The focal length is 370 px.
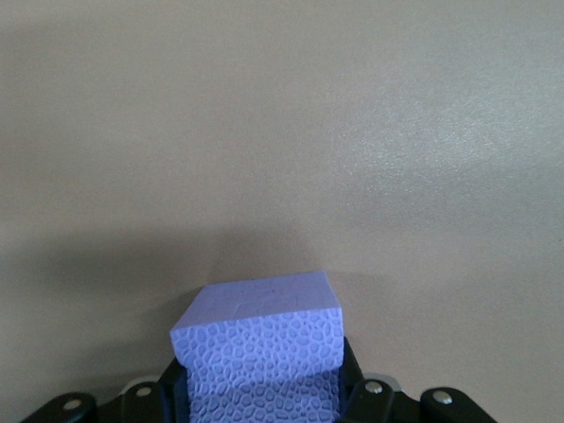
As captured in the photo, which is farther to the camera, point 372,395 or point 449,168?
point 449,168

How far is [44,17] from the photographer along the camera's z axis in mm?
182

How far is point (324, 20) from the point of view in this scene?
17.9cm

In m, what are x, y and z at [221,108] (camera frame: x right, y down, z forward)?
(-0.029, -0.050, 0.181)

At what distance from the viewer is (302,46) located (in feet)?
0.589

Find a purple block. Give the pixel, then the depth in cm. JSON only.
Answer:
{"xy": [259, 357], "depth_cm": 12.2}

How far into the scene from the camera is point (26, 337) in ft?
0.609

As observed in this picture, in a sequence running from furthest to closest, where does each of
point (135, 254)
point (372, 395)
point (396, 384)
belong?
point (135, 254) → point (396, 384) → point (372, 395)

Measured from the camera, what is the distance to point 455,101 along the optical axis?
17.8 centimetres

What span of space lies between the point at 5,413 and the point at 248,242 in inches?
5.97

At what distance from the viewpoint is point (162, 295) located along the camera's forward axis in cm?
18.4

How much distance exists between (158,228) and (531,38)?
8.12 inches

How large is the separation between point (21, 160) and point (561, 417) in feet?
0.992

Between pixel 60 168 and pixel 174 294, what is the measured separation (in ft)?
0.276

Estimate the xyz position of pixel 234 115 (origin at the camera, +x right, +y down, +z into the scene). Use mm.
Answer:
(-23, -47, 181)

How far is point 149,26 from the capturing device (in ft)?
0.593

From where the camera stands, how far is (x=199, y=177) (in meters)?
0.182

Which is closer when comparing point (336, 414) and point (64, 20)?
point (336, 414)
